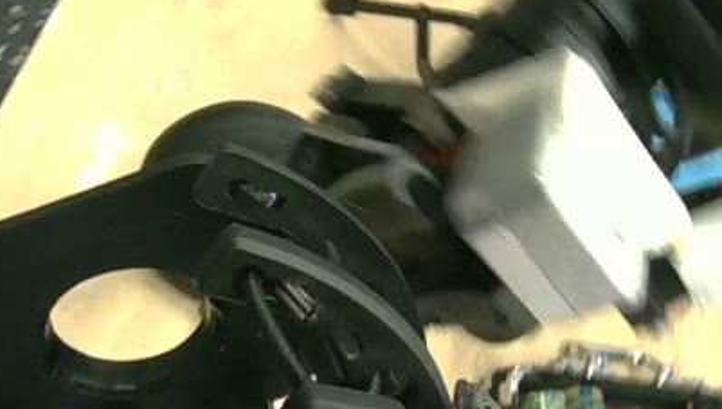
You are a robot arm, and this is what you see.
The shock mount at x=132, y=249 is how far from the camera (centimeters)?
13.5cm
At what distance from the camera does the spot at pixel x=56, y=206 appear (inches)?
5.1in
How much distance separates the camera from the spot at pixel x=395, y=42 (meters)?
0.585m
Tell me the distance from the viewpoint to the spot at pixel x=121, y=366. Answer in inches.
6.0in
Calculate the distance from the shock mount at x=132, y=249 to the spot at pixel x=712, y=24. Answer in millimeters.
181mm
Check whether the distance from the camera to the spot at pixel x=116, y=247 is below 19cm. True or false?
true
